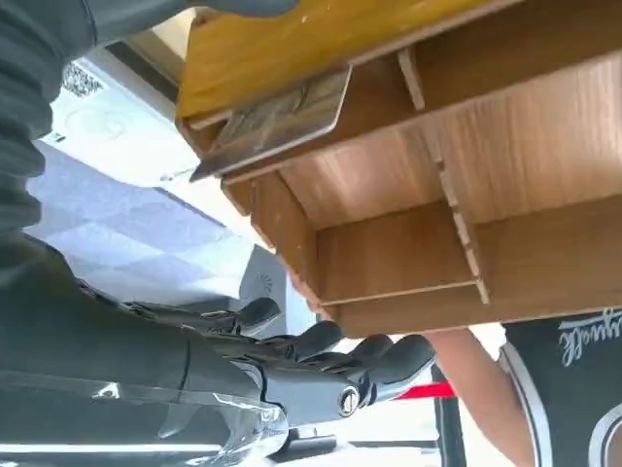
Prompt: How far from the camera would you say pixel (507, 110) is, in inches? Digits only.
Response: 8.0

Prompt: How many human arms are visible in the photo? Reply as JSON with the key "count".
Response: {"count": 1}

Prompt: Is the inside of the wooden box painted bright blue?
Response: No, it's brown wood.

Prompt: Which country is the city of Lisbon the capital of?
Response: Portugal

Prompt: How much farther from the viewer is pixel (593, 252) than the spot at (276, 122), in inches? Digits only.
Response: 3.0

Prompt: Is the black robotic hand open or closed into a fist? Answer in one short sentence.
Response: The robotic hand is open.

